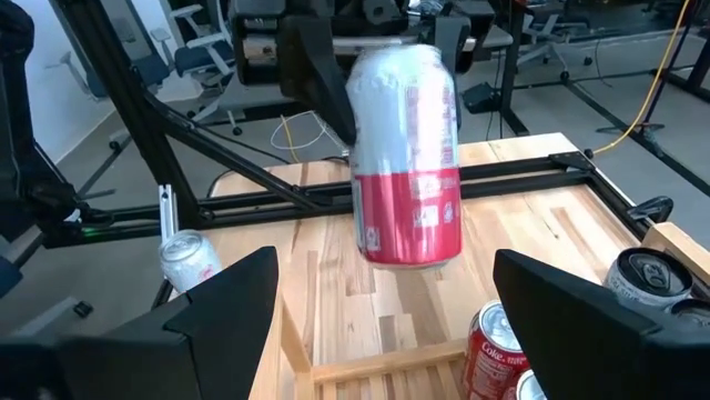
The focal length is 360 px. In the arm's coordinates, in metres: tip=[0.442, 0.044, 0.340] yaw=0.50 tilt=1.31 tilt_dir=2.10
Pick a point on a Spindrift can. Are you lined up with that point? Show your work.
Spindrift can: at (401, 82)
Going straight down, the gripper lands: below the image
Error right in the image ~ 0.011 m
Error up in the image ~ 0.109 m
Image right, in the arm's axes = (cos(yaw), sin(yaw)) = (cos(0.50), sin(0.50)) = (0.878, 0.479)
Image up, in the arm's axes = (-sin(yaw), cos(yaw)) = (-0.479, 0.878)
Move = error right * image right + error up * image up = 0.011 * (0.878, 0.479) + 0.109 * (-0.479, 0.878) = (-0.043, 0.101) m
Target = tip + move = (0.442, 0.044) + (-0.043, 0.101) = (0.399, 0.145) m
Distance to move = sqrt((-0.043)**2 + 0.101**2) = 0.110 m
Lined up (within 0.02 m)? 0.110 >= 0.02, so no
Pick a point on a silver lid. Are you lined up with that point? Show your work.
Silver lid: at (496, 328)
Going straight down, the gripper lands: below the image
Error right in the image ~ 0.087 m
Error up in the image ~ 0.115 m
Image right, in the arm's axes = (cos(yaw), sin(yaw)) = (cos(0.50), sin(0.50)) = (0.878, 0.479)
Image up, in the arm's axes = (-sin(yaw), cos(yaw)) = (-0.479, 0.878)
Move = error right * image right + error up * image up = 0.087 * (0.878, 0.479) + 0.115 * (-0.479, 0.878) = (0.021, 0.143) m
Target = tip + move = (0.442, 0.044) + (0.021, 0.143) = (0.463, 0.187) m
Distance to move = sqrt(0.021**2 + 0.143**2) = 0.145 m
Lined up (within 0.02 m)? 0.145 >= 0.02, so no
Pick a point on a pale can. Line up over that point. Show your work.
Pale can: at (191, 265)
Going straight down, the gripper lands: below the image
Error right in the image ~ -0.247 m
Error up in the image ~ 0.230 m
Image right, in the arm's axes = (cos(yaw), sin(yaw)) = (cos(0.50), sin(0.50)) = (0.878, 0.479)
Image up, in the arm's axes = (-sin(yaw), cos(yaw)) = (-0.479, 0.878)
Move = error right * image right + error up * image up = -0.247 * (0.878, 0.479) + 0.230 * (-0.479, 0.878) = (-0.327, 0.084) m
Target = tip + move = (0.442, 0.044) + (-0.327, 0.084) = (0.115, 0.128) m
Distance to move = sqrt((-0.327)**2 + 0.084**2) = 0.338 m
Already lined up (within 0.02 m)? 0.338 >= 0.02, so no
